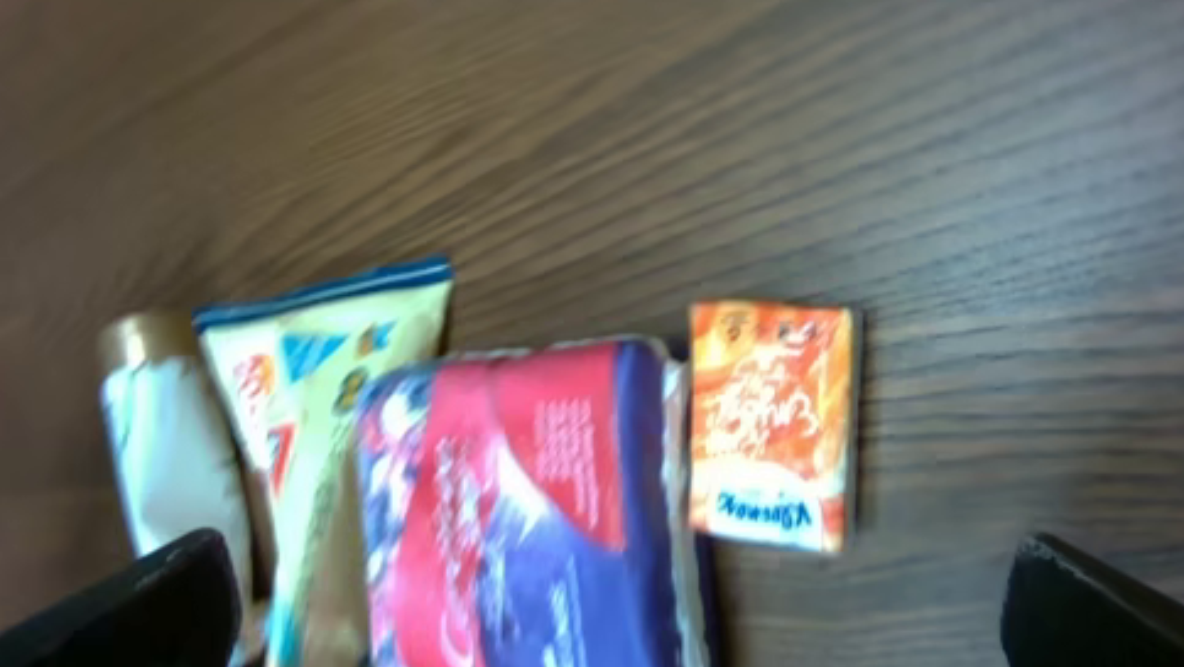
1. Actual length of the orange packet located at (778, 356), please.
73 mm.
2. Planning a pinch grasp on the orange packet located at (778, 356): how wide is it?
50 mm.
